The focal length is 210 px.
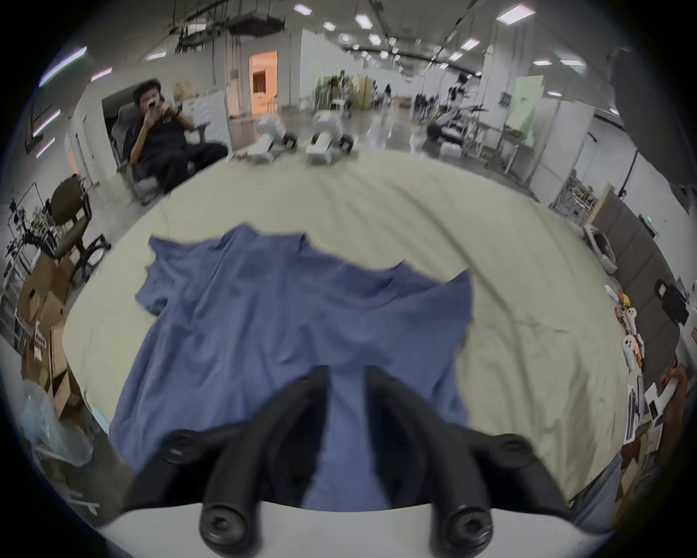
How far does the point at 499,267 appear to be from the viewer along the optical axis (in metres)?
0.337

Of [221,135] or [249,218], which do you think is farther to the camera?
[221,135]

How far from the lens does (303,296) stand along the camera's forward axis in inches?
10.10

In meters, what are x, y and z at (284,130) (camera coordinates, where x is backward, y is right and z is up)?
(-0.623, -0.241, 0.563)

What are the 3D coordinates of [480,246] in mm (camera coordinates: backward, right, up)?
(-371, 275, 70)

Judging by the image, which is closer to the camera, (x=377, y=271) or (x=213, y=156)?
(x=377, y=271)

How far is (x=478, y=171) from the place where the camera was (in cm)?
237.3

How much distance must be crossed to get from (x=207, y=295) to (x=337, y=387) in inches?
7.92

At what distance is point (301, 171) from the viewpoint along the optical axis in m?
0.528

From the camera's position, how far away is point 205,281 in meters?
0.252

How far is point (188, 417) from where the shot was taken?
141mm

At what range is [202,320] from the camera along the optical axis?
21.9cm

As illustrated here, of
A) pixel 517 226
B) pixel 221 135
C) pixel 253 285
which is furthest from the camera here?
pixel 221 135

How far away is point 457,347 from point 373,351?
11.4cm

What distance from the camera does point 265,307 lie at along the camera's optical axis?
0.794 feet

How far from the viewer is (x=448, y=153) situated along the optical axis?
2.567 metres

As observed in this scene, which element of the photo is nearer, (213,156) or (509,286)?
(509,286)

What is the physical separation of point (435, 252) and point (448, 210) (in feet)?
0.616

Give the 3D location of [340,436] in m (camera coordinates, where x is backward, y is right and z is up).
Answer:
(-0.160, -0.007, -0.148)

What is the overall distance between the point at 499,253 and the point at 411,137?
3.930 meters

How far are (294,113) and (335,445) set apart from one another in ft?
21.756

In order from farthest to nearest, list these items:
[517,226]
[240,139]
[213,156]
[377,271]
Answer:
[240,139], [213,156], [517,226], [377,271]

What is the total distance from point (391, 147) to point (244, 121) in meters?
4.435
